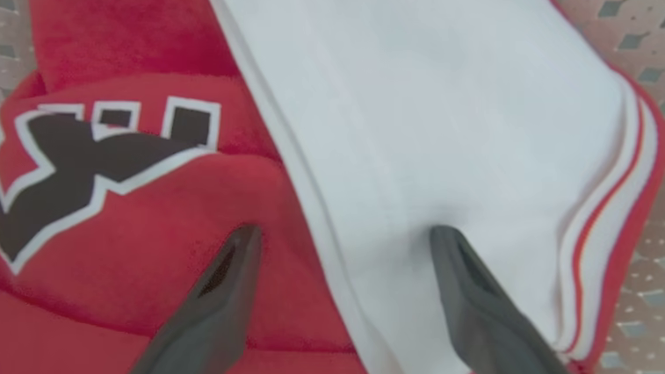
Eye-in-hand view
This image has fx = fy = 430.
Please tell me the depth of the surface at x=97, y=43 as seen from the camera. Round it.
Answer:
13 centimeters.
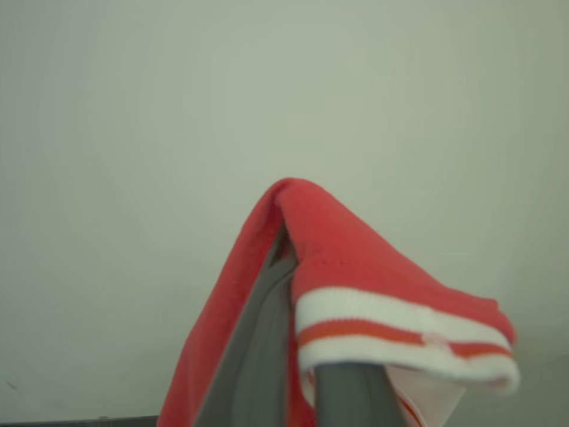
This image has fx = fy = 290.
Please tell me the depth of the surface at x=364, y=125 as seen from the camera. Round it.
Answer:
56 centimeters.
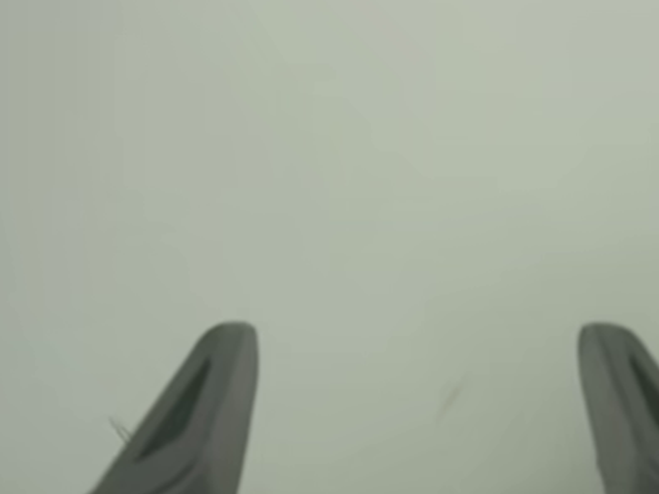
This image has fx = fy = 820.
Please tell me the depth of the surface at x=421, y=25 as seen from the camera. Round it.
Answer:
57 centimeters.
